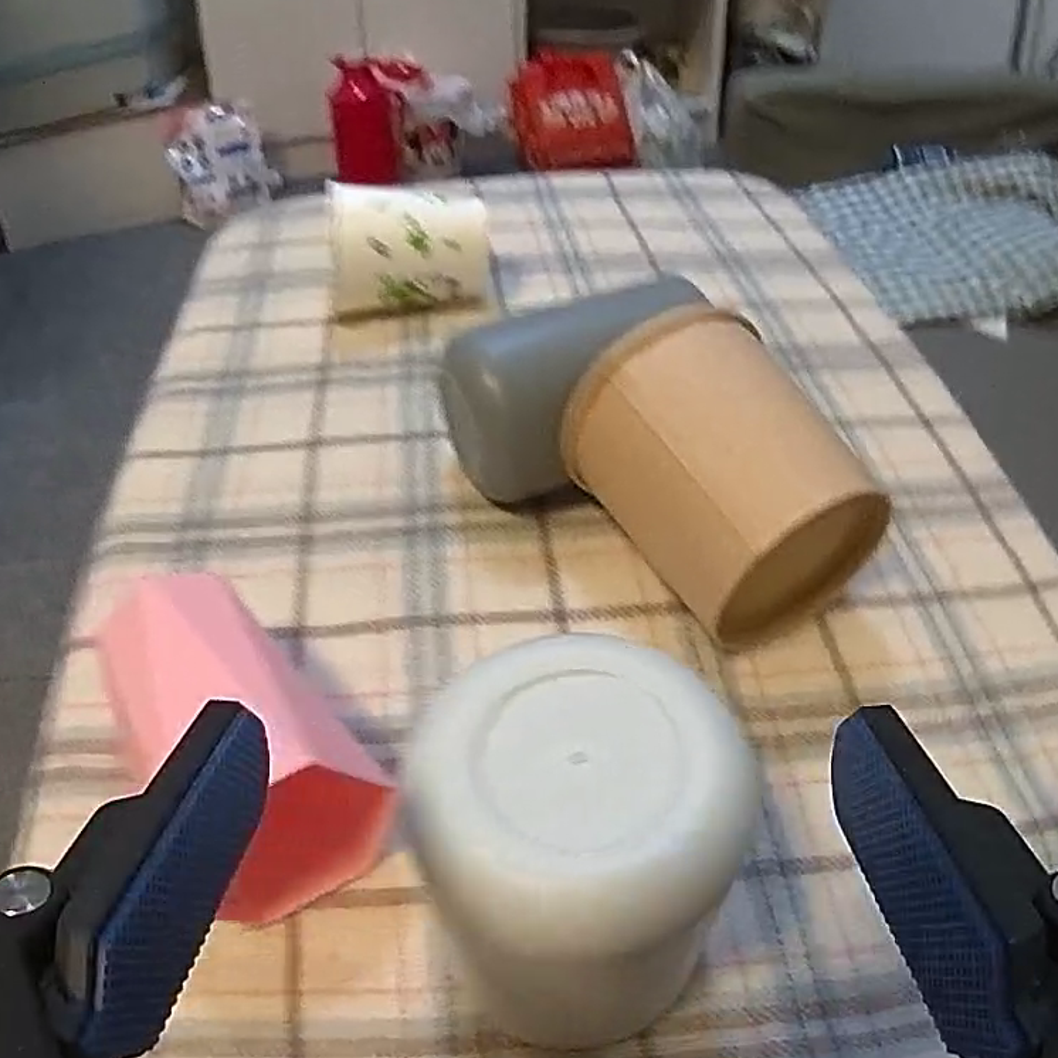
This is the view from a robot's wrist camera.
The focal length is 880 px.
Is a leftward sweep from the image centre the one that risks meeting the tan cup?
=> no
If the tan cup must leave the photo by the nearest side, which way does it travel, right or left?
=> right
